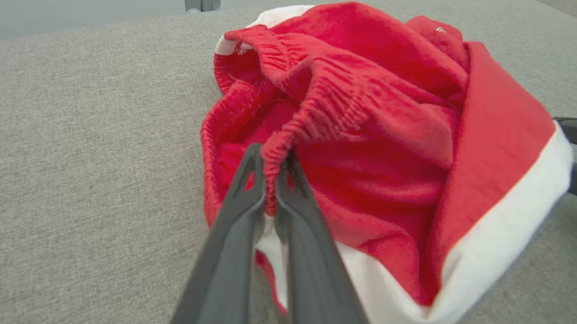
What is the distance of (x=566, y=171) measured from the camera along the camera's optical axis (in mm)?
154

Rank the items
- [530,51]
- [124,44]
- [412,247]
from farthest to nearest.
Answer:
[530,51] > [124,44] > [412,247]

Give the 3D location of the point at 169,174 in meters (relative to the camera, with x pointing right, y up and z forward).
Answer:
(-0.068, -0.007, 0.170)

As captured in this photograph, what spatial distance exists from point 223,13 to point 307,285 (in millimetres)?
329

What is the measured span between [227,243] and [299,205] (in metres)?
0.022

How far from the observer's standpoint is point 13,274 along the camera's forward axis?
12.6 cm

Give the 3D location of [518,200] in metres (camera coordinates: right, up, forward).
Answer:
(0.097, -0.016, 0.137)

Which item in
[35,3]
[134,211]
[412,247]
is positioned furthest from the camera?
[35,3]

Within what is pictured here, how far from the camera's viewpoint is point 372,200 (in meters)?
0.133

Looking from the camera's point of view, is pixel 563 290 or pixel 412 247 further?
pixel 563 290

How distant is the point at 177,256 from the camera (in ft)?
0.474

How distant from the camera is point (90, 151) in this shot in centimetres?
17.1

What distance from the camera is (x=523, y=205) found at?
0.136 metres

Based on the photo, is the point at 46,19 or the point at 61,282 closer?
the point at 61,282

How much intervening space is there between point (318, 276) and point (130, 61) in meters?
0.241

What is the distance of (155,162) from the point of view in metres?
0.173

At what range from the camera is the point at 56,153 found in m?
0.167

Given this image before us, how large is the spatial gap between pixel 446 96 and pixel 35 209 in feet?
0.733

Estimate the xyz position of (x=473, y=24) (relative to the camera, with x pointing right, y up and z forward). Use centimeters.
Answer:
(22.4, 16.7, 37.2)

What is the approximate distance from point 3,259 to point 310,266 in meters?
0.151

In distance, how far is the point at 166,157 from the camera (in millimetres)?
177

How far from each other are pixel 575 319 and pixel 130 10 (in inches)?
26.74

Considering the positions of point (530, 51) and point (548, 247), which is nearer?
point (548, 247)
